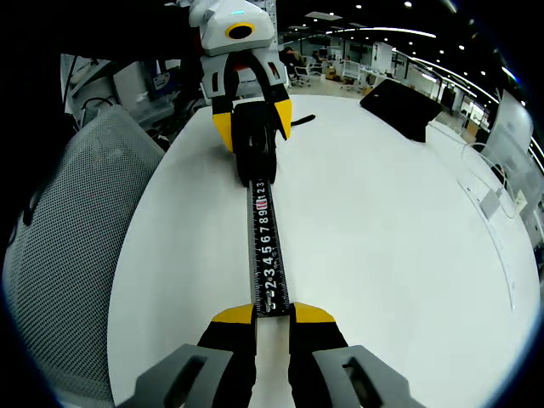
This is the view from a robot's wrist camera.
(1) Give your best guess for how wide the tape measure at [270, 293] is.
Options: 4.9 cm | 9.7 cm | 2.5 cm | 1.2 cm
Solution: 2.5 cm
